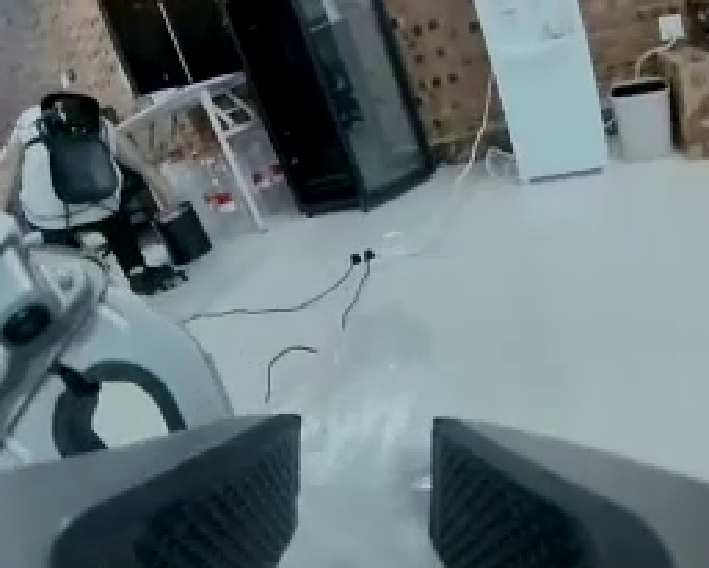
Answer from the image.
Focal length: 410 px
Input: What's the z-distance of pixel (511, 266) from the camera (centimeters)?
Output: 97.5
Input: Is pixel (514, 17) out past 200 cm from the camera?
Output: no
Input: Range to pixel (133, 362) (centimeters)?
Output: 15.4
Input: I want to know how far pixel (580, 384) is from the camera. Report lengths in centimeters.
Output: 62.1
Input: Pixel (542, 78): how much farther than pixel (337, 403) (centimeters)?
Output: 29.9
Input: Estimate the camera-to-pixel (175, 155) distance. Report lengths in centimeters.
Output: 211.4
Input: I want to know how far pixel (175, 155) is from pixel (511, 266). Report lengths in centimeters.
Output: 190.1
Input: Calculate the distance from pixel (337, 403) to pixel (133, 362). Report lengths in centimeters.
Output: 69.0
